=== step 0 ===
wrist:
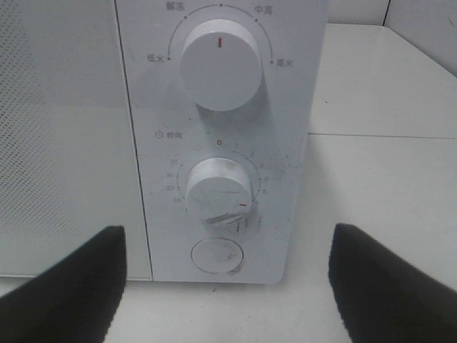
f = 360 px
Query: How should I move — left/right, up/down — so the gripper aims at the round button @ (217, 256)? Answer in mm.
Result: Left by 5 millimetres, down by 78 millimetres
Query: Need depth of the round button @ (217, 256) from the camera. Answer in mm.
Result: 245 millimetres
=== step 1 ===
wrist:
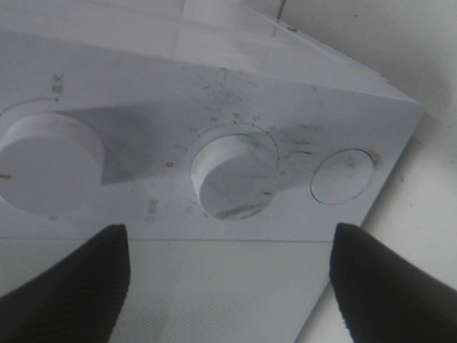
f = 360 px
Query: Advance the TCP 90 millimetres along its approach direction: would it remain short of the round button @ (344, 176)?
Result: Nope
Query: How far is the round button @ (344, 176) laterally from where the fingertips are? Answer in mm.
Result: Right by 62 millimetres
